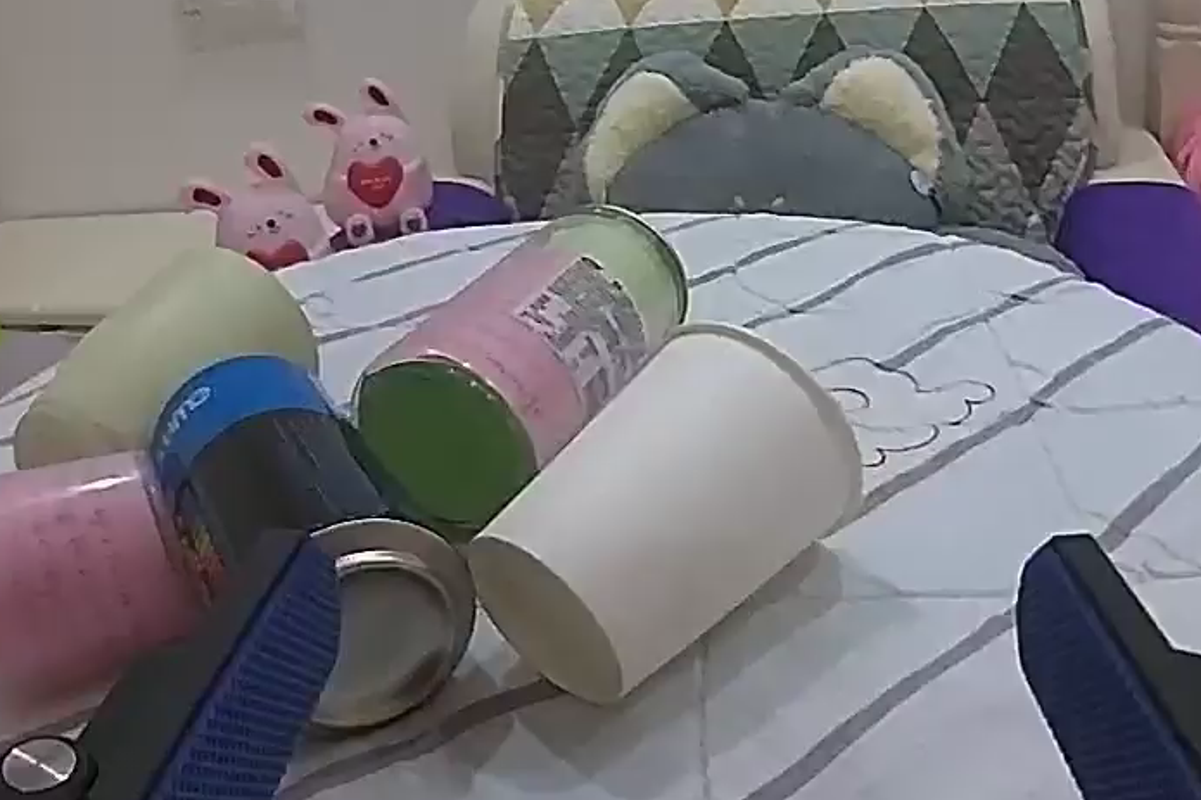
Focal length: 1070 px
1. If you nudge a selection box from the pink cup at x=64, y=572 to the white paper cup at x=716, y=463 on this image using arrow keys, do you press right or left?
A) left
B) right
B)
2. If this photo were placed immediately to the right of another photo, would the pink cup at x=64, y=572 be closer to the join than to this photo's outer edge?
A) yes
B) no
A)
